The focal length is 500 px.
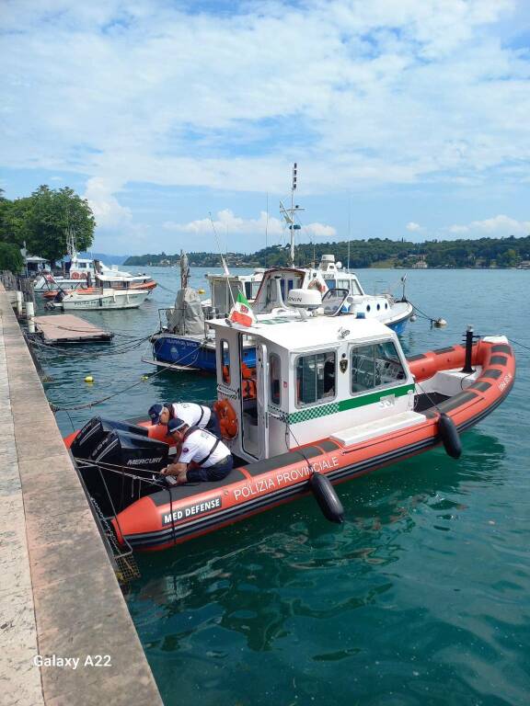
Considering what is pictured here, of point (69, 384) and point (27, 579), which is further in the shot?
point (69, 384)

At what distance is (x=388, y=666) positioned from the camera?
14.2 feet

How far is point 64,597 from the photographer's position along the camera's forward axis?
3158 mm

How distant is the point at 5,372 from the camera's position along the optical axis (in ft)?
31.9

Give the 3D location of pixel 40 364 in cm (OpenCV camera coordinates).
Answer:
(-725, 37, 1600)

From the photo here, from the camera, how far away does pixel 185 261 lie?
15883 mm

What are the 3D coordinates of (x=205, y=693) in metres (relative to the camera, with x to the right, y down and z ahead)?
(-0.49, 2.79, 4.06)

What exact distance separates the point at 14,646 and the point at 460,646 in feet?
12.5

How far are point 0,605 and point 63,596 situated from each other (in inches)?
14.5

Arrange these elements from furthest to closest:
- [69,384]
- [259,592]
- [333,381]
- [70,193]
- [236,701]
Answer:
[70,193] → [69,384] → [333,381] → [259,592] → [236,701]

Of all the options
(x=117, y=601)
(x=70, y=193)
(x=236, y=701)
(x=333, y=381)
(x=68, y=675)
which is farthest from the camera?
(x=70, y=193)

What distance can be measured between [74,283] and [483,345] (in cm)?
3656

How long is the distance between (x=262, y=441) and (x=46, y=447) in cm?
280

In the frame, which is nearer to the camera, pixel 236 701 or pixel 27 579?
pixel 27 579

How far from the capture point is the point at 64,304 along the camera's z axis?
34.3 m

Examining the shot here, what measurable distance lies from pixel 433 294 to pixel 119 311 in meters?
33.9

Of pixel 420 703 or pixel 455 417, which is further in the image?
pixel 455 417

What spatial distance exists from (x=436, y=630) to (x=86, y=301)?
34.0 metres

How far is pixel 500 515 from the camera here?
6.87 meters

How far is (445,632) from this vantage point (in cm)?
474

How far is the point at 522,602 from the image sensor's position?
5156 mm

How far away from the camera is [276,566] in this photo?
18.8ft

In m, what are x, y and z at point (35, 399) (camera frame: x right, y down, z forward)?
(-3.58, 0.72, 7.74)
